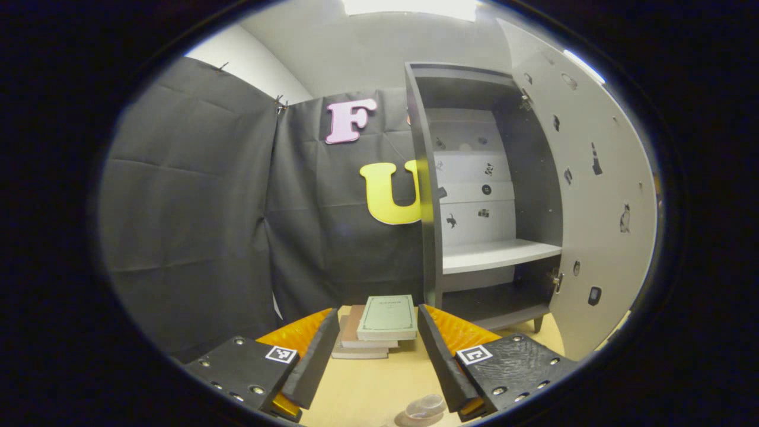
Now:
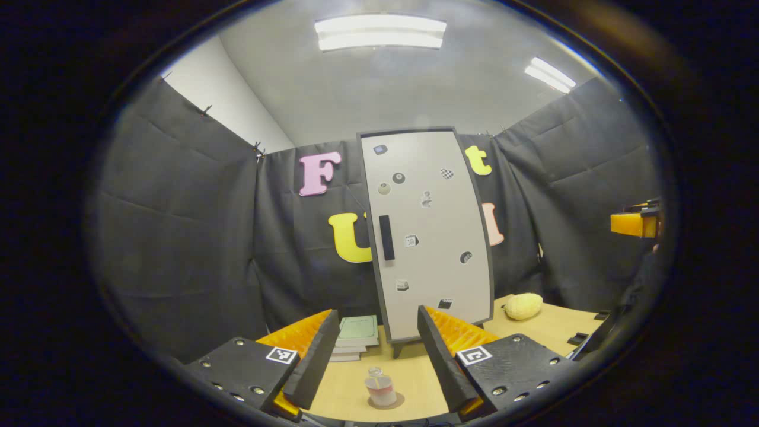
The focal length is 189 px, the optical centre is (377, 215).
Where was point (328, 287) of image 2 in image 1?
[355, 255]
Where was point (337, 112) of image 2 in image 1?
[368, 71]
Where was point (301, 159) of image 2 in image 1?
[329, 106]
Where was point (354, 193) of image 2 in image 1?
[393, 141]
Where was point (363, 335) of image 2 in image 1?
[394, 327]
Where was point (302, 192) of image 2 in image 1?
[329, 139]
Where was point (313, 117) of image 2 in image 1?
[341, 76]
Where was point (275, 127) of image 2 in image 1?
[297, 84]
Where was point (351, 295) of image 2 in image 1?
[384, 266]
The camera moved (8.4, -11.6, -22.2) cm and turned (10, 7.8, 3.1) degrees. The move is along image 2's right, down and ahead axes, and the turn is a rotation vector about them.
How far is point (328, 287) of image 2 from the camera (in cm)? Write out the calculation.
In image 1: (355, 255)
Lens distortion: too large to triangulate
Estimated depth ≈ 103.6 cm
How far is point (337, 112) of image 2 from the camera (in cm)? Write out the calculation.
In image 1: (368, 71)
Lens distortion: too large to triangulate
Estimated depth ≈ 245.0 cm
